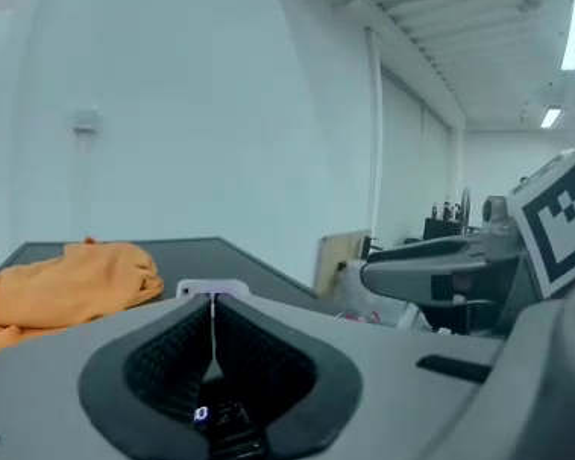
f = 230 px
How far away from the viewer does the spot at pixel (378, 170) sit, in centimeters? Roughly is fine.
189 cm.
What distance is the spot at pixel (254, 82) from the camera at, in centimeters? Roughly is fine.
Somewhere near 98 cm.
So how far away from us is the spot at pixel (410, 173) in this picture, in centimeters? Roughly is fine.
It's 281 cm away.
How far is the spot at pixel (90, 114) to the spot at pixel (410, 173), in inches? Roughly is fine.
The distance is about 125 in.
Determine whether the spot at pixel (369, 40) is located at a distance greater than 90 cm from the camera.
yes
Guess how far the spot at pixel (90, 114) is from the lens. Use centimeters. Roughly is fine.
About 55 cm from the camera.
